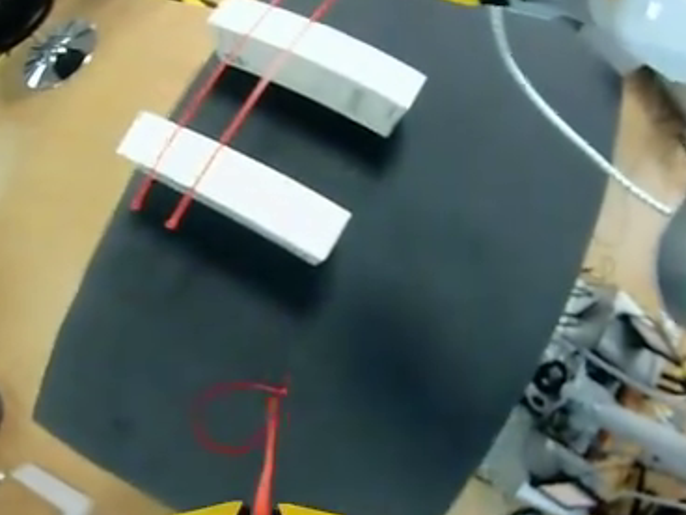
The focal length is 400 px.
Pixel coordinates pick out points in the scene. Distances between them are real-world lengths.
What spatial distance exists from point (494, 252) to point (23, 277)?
1556mm

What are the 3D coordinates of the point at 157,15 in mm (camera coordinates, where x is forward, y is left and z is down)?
(1313, 692, -1071)

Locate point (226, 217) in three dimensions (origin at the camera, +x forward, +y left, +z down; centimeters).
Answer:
(52.7, 15.7, -5.8)

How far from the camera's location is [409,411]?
1.787 feet

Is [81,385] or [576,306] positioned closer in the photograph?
[81,385]

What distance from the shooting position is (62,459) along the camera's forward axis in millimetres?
1114

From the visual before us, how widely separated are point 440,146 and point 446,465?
0.489 metres

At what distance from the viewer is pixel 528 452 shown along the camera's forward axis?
111.5cm

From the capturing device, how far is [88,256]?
1202 mm

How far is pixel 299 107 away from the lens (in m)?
0.554

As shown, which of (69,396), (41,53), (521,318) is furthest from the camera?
(41,53)

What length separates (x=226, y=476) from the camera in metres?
0.495

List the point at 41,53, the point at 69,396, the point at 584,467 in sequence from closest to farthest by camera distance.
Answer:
the point at 69,396 → the point at 584,467 → the point at 41,53

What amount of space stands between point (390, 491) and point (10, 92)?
203.1 centimetres

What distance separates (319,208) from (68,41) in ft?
5.408

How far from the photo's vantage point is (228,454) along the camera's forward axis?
1.638 feet

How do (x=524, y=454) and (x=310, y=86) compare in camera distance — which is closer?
(x=310, y=86)

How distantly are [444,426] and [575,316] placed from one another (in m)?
1.004

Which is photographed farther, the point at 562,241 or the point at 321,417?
the point at 562,241

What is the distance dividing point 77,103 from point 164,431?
141.2 cm

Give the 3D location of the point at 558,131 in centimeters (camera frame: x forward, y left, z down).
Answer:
(62.5, -40.0, -24.5)

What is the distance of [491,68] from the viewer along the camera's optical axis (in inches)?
24.11

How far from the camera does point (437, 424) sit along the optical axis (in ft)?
1.803
